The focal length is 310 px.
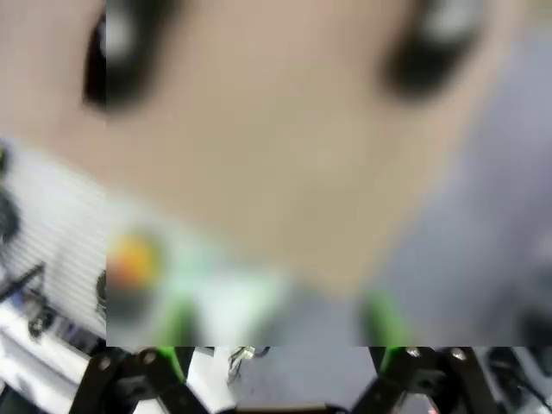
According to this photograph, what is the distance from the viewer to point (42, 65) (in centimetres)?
34.9

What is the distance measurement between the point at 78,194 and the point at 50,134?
0.215 meters

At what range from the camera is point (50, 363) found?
68.8 cm

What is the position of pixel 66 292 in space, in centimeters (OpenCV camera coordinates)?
(-56.2, 21.4, 69.0)

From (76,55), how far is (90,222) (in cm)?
37.6

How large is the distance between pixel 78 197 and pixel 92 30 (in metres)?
0.375

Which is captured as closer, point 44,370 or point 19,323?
point 19,323

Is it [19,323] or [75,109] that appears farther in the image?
[19,323]

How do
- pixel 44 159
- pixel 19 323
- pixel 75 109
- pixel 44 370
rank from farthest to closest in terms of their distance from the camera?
1. pixel 44 370
2. pixel 19 323
3. pixel 44 159
4. pixel 75 109

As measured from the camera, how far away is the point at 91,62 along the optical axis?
1.148 ft

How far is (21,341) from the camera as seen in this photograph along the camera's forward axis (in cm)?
67.2

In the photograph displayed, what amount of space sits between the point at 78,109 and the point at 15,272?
66.1cm

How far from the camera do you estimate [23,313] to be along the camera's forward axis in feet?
2.112

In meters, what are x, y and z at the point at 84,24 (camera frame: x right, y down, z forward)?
(-0.271, -0.267, 0.325)

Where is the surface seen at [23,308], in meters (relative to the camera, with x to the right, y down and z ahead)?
(-0.719, 0.271, 0.651)

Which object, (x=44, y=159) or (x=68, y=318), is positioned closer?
(x=44, y=159)

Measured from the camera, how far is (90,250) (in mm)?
632

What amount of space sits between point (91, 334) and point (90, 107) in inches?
26.38

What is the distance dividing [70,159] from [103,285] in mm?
352

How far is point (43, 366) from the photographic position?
69.4 centimetres

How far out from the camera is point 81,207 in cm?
59.1

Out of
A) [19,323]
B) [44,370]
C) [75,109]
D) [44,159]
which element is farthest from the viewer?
[44,370]

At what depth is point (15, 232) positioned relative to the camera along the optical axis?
61.9 centimetres
